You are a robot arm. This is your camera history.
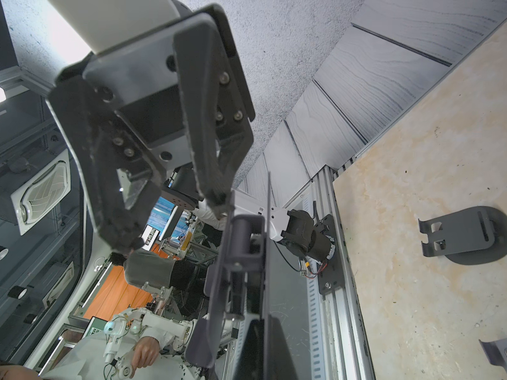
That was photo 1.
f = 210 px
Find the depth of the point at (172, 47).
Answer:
about 9.1 centimeters
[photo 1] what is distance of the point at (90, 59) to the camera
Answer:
about 10.2 centimeters
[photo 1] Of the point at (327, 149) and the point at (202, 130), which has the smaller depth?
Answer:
the point at (202, 130)
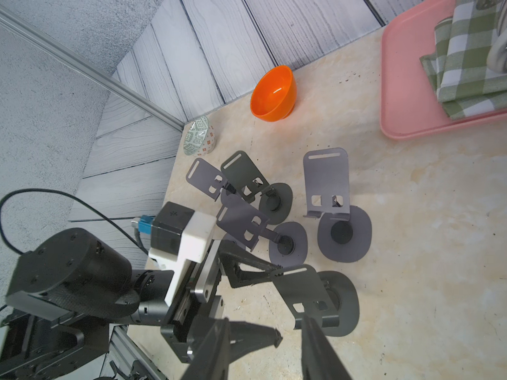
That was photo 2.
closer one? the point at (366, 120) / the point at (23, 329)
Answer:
the point at (23, 329)
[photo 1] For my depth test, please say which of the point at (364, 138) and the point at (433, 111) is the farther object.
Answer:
the point at (364, 138)
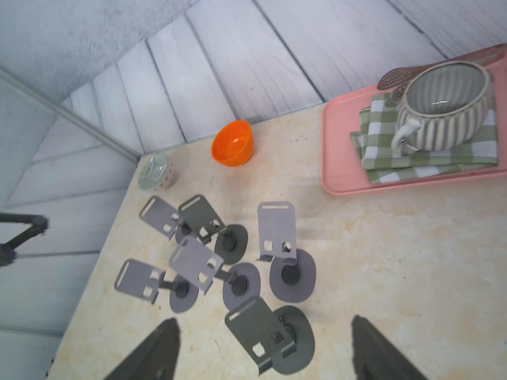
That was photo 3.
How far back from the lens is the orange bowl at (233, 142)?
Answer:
about 53.9 centimeters
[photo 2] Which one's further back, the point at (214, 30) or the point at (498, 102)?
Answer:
the point at (214, 30)
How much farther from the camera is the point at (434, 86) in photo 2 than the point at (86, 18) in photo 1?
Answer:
19.6 centimeters
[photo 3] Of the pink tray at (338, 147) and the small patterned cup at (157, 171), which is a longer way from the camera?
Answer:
the small patterned cup
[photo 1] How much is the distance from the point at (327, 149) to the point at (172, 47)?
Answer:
about 63.9 centimeters
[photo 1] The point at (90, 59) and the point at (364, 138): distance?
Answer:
about 66.6 centimeters
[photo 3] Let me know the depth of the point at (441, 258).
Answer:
about 26.1 centimeters
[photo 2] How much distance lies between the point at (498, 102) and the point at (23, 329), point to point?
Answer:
about 54.3 centimeters
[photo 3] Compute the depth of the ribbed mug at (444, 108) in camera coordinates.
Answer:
about 27.3 centimeters
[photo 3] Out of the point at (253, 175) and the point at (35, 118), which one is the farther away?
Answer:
the point at (35, 118)
